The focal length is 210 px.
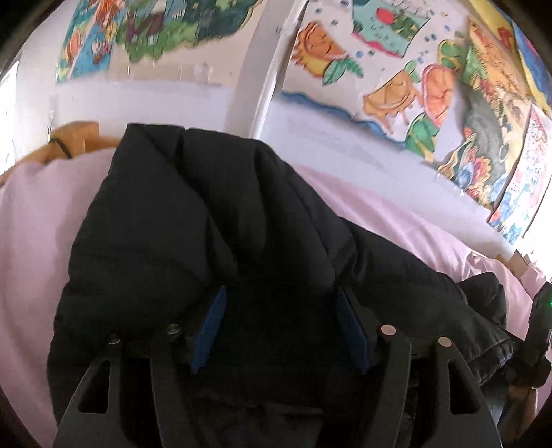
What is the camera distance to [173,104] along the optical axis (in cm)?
25.2

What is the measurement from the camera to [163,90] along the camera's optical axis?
0.773 ft

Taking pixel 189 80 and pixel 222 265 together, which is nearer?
pixel 222 265

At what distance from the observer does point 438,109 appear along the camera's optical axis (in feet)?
0.696

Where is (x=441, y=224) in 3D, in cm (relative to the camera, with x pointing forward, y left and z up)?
(34.6, -34.3, 1.5)

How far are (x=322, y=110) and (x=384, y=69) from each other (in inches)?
4.42

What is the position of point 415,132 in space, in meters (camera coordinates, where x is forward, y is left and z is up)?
(0.244, -0.208, 0.151)

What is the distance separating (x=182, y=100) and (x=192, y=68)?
0.173ft

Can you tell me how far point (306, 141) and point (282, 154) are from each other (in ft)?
0.133

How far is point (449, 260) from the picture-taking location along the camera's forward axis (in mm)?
245

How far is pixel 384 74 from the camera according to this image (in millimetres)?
196

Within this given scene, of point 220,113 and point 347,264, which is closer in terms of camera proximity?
point 347,264

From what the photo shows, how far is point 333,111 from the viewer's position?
244mm

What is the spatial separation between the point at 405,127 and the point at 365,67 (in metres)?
0.105

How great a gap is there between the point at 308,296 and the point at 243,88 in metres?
0.271

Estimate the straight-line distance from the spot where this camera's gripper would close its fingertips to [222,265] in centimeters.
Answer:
3.7

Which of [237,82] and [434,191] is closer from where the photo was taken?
[237,82]

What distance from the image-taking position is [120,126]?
26.7 centimetres

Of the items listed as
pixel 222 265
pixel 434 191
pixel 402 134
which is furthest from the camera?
pixel 434 191

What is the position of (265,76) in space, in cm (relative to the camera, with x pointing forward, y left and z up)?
(22.4, 1.5, 20.5)

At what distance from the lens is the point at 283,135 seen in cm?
28.1

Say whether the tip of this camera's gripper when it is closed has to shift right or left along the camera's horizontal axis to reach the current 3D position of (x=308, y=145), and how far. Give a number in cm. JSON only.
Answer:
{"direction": "right", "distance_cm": 4.6}

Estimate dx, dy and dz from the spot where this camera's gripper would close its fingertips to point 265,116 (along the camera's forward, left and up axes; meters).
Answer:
(0.134, 0.016, 0.196)

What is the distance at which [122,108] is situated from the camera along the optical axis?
9.66 inches

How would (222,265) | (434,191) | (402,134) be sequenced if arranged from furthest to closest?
(434,191)
(402,134)
(222,265)

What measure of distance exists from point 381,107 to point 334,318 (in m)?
0.272
